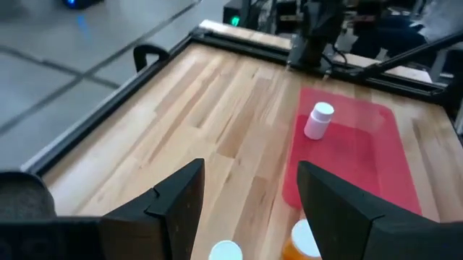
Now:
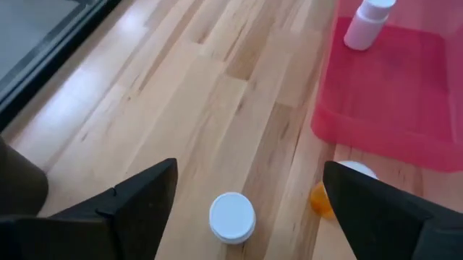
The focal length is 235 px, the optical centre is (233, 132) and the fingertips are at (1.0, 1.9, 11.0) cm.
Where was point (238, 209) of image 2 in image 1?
[231, 253]
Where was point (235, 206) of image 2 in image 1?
[229, 251]
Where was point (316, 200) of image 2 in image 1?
[287, 253]
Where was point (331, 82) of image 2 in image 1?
[296, 162]
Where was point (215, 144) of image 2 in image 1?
[209, 207]
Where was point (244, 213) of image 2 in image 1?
[236, 256]
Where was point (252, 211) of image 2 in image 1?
[241, 255]
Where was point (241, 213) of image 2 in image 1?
[233, 255]
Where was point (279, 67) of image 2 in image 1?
[257, 150]
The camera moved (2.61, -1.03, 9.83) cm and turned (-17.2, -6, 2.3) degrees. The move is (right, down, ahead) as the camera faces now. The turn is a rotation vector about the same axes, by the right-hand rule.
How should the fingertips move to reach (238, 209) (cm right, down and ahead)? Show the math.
Same point in image 1: (231, 253)
Lens distortion: small
Without the rotation = (231, 253) rotated by (17.2, 6, -2.3) degrees = (258, 173)
Parallax in y = 173 - 209 = -36 px
Pixels from centre = 173 - 132 = 41 px
Depth = (focal length * move down - pixels from centre * move ahead) / parallax = (235 * (-1.03) - 41 * 9.83) / (-36) = (-242.05 - 403.03) / (-36) = -645.08 / (-36) = 17.9 cm
Right of the camera = (x - centre x) * depth / focal length = (238 - 233) * 17.9 / 235 = 0.4 cm
Down from the camera = (y - centre y) * depth / focal length = (209 - 132) * 17.9 / 235 = 5.9 cm
From the fingertips = (right, down, depth) - fingertips = (0.4, 5.9, 17.9) - (1.0, 1.9, 11.0) = (-0.6, 4.0, 6.9) cm
Would closing now pinch that exact spot? no
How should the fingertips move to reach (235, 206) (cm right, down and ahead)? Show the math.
Same point in image 1: (229, 251)
Lens distortion: small
Without the rotation = (229, 251) rotated by (17.2, 6, -2.3) degrees = (256, 172)
Parallax in y = 172 - 206 = -34 px
Pixels from centre = 172 - 132 = 40 px
Depth = (focal length * move down - pixels from centre * move ahead) / parallax = (235 * (-1.03) - 40 * 9.83) / (-34) = (-242.05 - 393.2) / (-34) = -635.25 / (-34) = 18.7 cm
Right of the camera = (x - centre x) * depth / focal length = (235 - 233) * 18.7 / 235 = 0.2 cm
Down from the camera = (y - centre y) * depth / focal length = (206 - 132) * 18.7 / 235 = 5.9 cm
From the fingertips = (right, down, depth) - fingertips = (0.2, 5.9, 18.7) - (1.0, 1.9, 11.0) = (-0.8, 4.0, 7.7) cm
Would closing now pinch that exact spot? no
